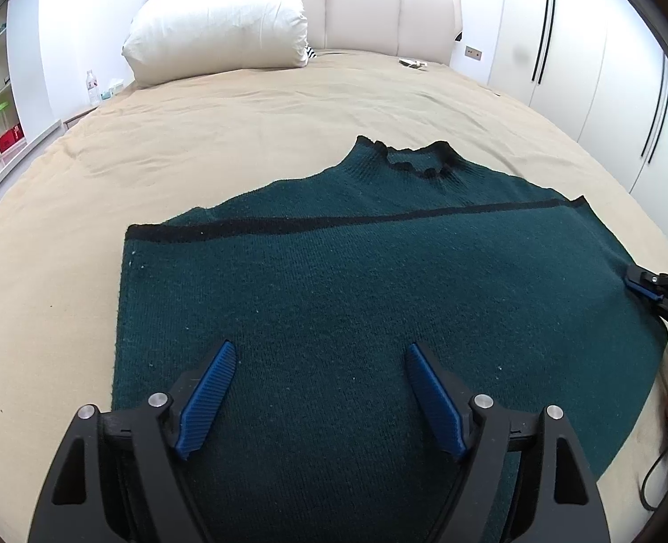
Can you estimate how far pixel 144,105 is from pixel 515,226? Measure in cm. 70.8 centimeters
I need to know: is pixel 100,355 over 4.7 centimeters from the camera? Yes
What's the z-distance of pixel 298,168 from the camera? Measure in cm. 25.1 centimeters
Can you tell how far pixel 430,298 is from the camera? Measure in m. 0.136 meters
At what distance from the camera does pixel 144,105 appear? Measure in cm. 42.3 centimeters
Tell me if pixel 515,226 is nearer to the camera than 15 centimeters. No
